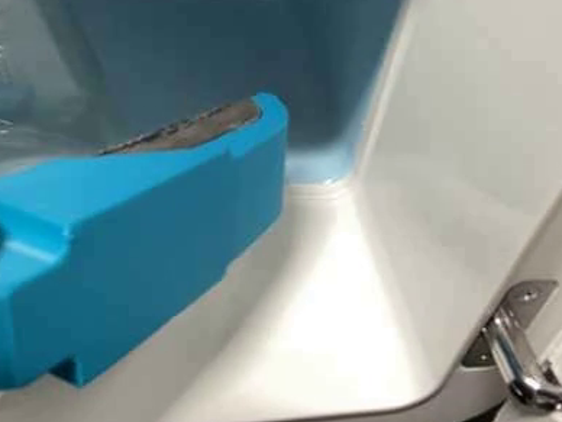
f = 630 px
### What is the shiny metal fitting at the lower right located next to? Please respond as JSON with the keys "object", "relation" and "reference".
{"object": "shiny metal fitting", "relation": "next to", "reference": "white compartment"}

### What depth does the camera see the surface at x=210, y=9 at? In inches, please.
The surface at x=210, y=9 has a depth from the camera of 10.6 inches.

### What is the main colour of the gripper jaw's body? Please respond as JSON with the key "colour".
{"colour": "blue"}

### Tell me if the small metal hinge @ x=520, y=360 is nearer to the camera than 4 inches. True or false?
false

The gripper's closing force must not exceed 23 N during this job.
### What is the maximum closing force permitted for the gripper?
23 N

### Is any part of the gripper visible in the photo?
Yes, it is visible.

